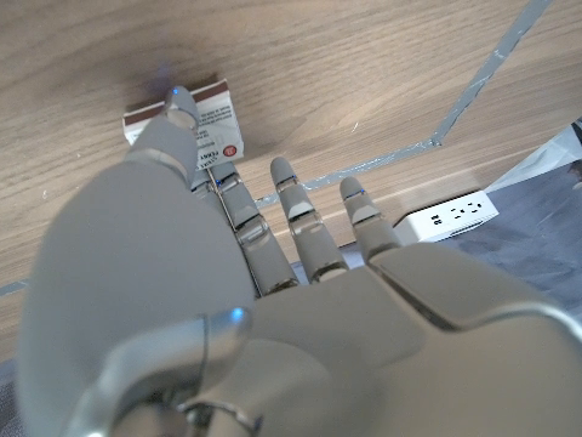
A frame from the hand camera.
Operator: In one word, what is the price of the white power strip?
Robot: Unknown
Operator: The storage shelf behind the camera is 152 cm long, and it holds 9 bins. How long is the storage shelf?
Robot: 152 cm
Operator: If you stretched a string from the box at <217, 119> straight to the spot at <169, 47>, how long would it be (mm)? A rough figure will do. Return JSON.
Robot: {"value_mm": 35}
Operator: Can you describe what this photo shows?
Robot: A grey robotic hand with jointed fingers is seen up close, with a small printed white and brown packet at its fingertips. Below the hand is a wood-grain surface marked with silvery tape. A white power strip with outlets sits off to the right, next to a dark grey area.
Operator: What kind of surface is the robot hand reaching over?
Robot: It is reaching over a wood-grain surface with strips of silvery tape on it.
